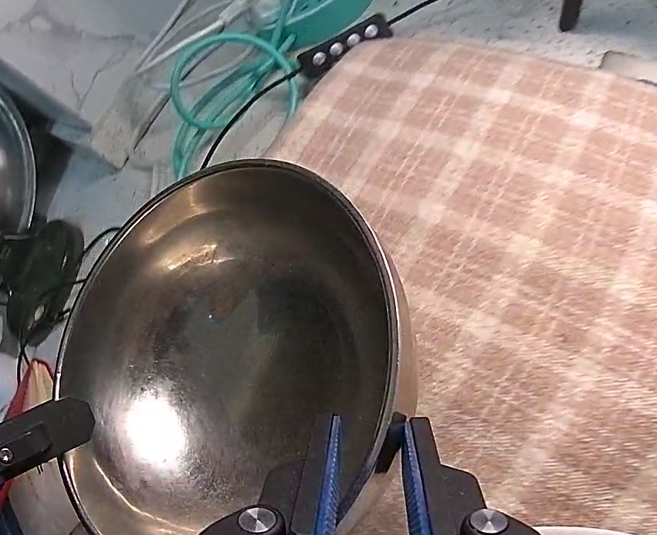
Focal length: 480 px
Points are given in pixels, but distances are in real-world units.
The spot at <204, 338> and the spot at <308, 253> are 0.057 m apart.
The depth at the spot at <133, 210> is 0.398 m.
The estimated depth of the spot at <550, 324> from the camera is 0.175 m.
